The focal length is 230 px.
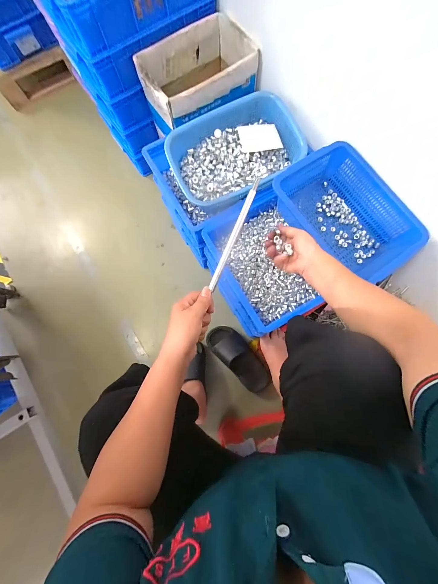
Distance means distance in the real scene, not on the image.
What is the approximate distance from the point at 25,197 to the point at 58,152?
0.278 metres

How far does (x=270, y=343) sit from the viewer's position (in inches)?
25.92

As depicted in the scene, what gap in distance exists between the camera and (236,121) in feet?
2.175

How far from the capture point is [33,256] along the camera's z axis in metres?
0.872

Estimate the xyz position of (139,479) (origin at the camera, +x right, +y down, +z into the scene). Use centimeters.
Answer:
(-9.7, 22.8, 28.5)

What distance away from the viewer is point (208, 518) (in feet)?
0.742

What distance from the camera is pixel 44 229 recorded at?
1.071 m

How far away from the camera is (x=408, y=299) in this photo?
2.215 feet

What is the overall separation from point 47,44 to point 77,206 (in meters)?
0.661

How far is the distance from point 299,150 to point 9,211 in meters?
1.104

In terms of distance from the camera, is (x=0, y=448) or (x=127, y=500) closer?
(x=127, y=500)

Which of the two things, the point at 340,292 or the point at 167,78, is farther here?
the point at 167,78

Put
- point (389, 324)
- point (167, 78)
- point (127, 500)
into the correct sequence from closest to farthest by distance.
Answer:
point (127, 500), point (389, 324), point (167, 78)

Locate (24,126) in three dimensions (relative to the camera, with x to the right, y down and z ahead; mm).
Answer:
(-881, -749, 1062)

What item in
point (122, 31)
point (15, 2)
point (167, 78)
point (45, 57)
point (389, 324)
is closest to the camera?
point (389, 324)

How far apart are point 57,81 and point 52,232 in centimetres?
68.7

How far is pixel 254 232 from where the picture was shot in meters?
0.638

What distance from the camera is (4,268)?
92.8 cm

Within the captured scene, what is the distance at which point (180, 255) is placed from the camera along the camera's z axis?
0.933 metres

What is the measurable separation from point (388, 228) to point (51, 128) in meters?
1.420

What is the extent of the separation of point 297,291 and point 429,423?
39.7 centimetres

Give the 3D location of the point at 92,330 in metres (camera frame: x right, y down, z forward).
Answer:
(-0.466, 0.142, 0.862)

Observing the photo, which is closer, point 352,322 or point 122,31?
point 352,322
